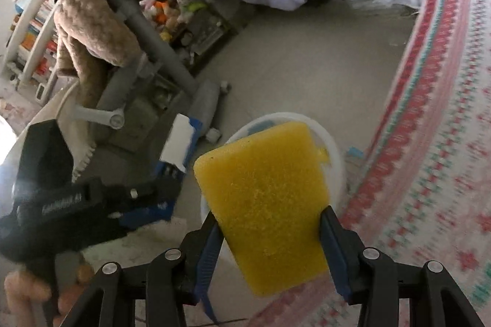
- bin in view: Yes.
- yellow sponge position in the image: column 267, row 208
